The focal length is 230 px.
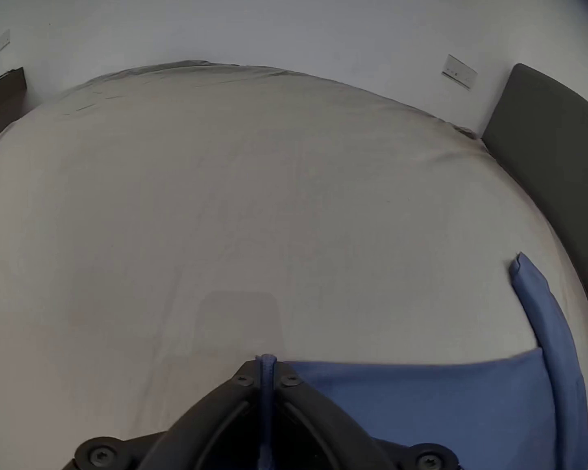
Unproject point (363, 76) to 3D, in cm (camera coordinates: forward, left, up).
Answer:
(74.7, -28.0, 61.8)

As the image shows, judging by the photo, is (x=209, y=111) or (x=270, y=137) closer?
(x=270, y=137)

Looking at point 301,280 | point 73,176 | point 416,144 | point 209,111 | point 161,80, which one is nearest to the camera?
point 301,280

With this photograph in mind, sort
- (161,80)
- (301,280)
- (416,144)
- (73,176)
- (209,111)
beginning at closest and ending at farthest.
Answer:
(301,280)
(73,176)
(209,111)
(416,144)
(161,80)

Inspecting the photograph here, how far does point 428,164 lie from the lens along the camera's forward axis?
36.5 cm

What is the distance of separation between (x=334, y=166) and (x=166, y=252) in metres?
0.21

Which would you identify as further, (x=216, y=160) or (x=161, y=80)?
(x=161, y=80)

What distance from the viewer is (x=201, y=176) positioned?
8.33 inches

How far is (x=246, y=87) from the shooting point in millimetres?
477

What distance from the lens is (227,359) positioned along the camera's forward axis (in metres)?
0.11

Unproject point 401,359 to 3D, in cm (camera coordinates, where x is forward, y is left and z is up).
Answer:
(12.9, -7.4, -8.0)

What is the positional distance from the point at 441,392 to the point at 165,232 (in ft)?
0.77

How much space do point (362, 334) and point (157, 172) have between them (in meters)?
0.24

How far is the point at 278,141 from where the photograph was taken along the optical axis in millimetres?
289

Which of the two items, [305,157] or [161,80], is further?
[161,80]

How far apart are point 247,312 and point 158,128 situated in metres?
0.30

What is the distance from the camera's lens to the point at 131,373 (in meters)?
0.09

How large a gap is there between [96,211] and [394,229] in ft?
0.92

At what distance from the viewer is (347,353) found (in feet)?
0.41

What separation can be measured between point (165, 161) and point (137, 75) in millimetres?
730

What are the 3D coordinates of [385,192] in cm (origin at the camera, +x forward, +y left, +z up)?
(25.7, -10.7, 5.1)

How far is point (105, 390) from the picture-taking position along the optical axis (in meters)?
0.08

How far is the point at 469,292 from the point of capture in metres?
0.18
